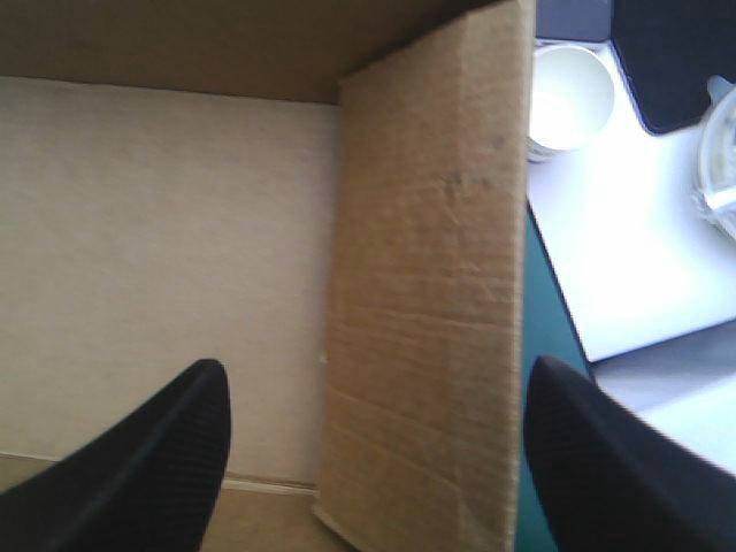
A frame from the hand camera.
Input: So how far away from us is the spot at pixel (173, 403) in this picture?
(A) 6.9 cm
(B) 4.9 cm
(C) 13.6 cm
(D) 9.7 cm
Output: D
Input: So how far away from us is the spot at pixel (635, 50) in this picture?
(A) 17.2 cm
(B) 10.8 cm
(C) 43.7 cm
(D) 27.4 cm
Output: C
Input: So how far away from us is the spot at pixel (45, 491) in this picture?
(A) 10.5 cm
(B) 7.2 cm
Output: B
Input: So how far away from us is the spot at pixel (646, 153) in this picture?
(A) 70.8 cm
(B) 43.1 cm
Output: B
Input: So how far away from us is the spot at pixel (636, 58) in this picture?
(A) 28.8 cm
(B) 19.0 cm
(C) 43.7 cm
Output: C
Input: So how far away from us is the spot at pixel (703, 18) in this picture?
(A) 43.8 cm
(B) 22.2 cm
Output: A
